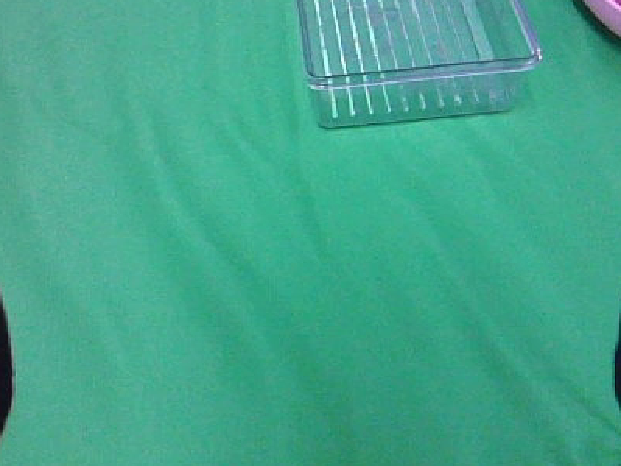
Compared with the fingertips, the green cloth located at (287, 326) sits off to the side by 1.0 centimetres to the left.
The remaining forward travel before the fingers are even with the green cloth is 22.1 centimetres.
